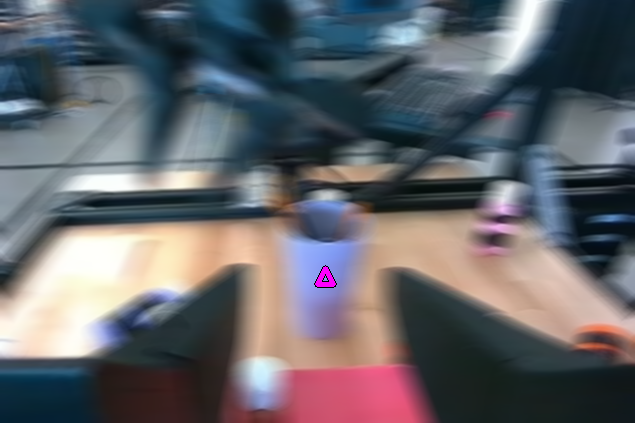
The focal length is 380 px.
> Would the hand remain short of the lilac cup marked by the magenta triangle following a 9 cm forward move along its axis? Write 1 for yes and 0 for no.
1
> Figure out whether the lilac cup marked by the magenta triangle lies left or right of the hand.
right
